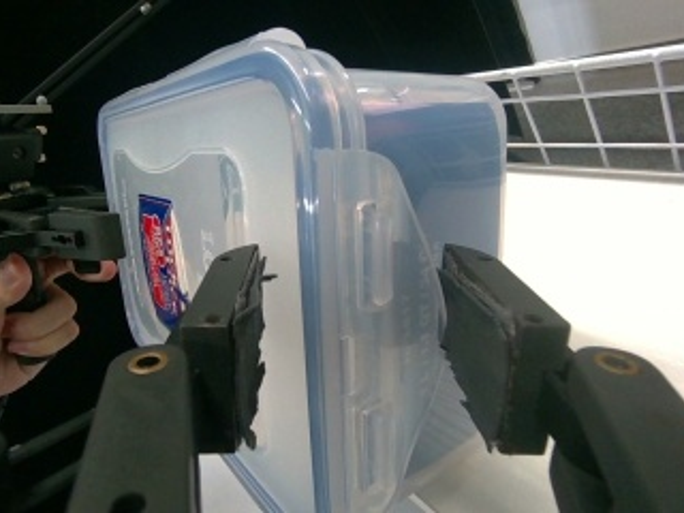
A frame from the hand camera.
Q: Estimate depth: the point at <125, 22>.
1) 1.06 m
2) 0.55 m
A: 1
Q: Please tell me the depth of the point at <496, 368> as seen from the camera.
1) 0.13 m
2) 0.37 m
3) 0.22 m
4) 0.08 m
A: 4
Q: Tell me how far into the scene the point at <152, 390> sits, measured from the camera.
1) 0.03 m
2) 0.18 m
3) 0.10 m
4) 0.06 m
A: 4
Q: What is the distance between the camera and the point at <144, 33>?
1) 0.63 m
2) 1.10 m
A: 2
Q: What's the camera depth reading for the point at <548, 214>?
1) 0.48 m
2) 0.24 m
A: 1
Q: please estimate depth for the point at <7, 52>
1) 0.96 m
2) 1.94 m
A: 1
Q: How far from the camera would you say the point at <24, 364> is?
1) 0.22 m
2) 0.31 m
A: 2
